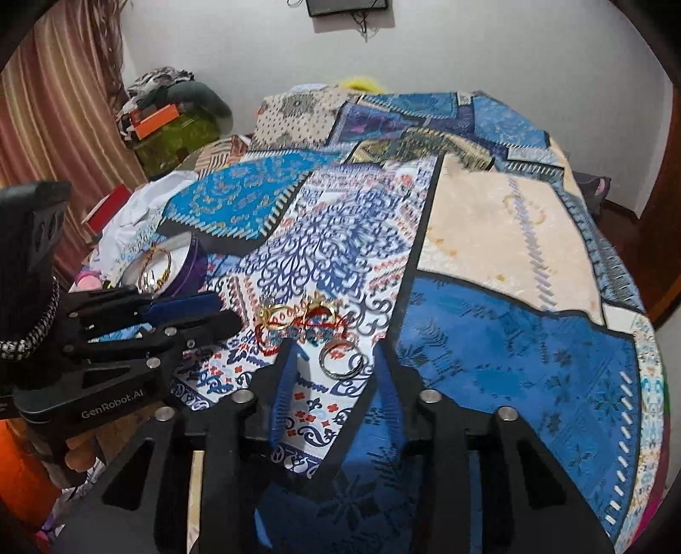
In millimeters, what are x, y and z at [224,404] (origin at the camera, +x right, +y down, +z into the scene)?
(-33, 38, 71)

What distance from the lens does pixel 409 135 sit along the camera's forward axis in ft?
1.315

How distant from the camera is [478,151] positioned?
1.203ft

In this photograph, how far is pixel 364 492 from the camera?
69 millimetres

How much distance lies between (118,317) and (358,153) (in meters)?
0.407

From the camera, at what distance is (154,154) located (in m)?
1.250

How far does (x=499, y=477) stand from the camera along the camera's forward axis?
44 millimetres

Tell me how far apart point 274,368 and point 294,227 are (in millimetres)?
129

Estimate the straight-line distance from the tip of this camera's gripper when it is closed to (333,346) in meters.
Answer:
0.006

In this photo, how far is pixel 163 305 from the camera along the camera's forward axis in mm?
143

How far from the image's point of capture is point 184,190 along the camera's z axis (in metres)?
0.354

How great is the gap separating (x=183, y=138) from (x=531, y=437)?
1.791 m

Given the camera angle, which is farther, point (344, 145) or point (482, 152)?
point (344, 145)

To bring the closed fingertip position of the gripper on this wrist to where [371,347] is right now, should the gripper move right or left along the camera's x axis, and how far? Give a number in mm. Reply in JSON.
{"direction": "right", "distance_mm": 19}

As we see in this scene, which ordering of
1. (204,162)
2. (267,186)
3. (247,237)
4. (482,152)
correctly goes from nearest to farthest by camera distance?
(247,237)
(267,186)
(482,152)
(204,162)

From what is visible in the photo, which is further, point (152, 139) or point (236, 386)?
point (152, 139)

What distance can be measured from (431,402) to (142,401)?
107mm

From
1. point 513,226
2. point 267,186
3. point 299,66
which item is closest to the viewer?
point 513,226

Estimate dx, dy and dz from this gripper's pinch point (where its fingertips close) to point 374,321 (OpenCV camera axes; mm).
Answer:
(22, -15, 11)

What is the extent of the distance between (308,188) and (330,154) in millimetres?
168

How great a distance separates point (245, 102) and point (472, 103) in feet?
4.628

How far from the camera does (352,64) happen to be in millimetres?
1030

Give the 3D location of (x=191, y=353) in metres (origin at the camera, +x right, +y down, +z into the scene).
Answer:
(-0.085, 0.043, 0.140)

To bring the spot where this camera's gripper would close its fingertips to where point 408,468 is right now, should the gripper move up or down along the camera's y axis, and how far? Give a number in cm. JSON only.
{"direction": "down", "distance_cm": 3.0}

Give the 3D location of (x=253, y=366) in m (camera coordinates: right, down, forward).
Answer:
(-0.041, 0.044, 0.130)

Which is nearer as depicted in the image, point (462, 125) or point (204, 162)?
point (462, 125)

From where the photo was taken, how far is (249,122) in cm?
146.3
